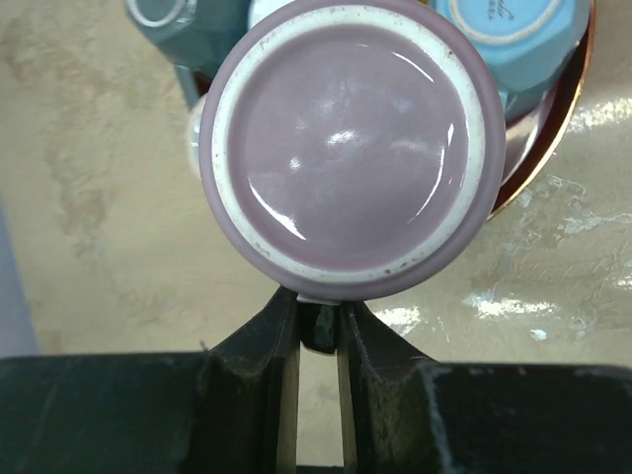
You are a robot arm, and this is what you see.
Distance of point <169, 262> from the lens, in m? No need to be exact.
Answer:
About 0.40 m.
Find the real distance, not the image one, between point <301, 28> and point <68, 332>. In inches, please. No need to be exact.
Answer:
About 20 in.
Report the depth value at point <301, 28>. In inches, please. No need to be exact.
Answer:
About 4 in.
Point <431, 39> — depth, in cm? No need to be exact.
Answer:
About 9 cm.
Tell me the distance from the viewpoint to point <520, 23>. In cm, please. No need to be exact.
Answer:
About 17 cm.
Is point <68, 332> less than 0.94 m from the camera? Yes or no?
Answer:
Yes.
